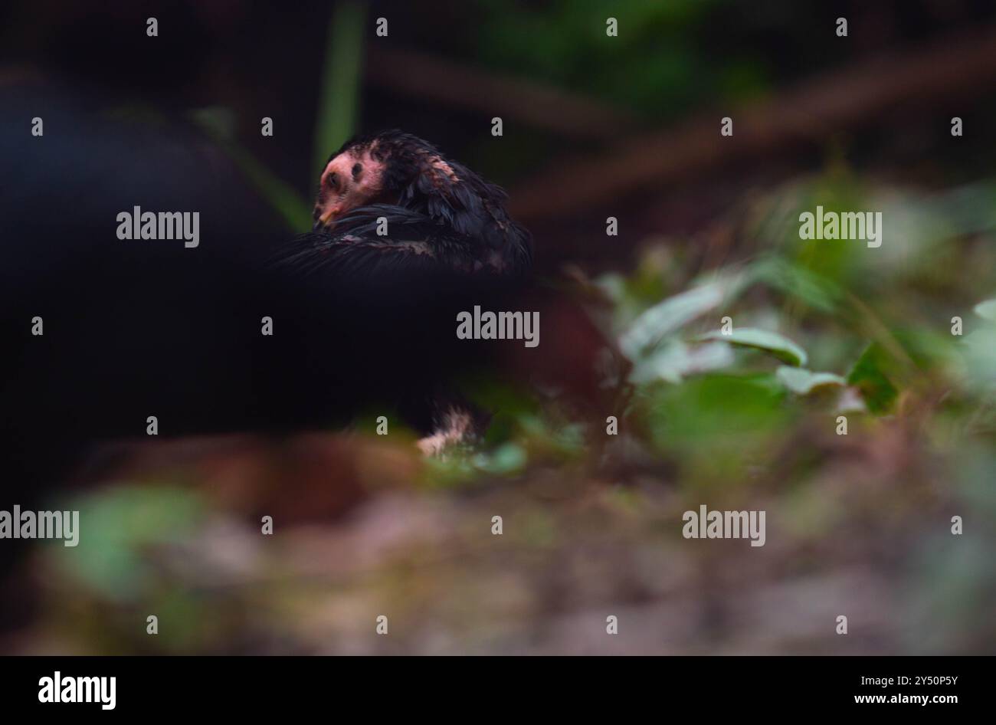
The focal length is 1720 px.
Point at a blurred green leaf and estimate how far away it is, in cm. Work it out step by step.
Position in the image: (674, 315)
Edges: (620, 346), (738, 278)
Size in pixels = √((738 − 620)² + (346 − 278)²) = 136 px
Actual size ≈ 7.0 cm
Depth = focal length × actual size / size in pixels = 1720 × 7.0 / 136 = 88.5 cm
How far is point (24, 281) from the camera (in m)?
0.82
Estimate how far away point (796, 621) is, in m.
0.97
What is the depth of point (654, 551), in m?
1.06
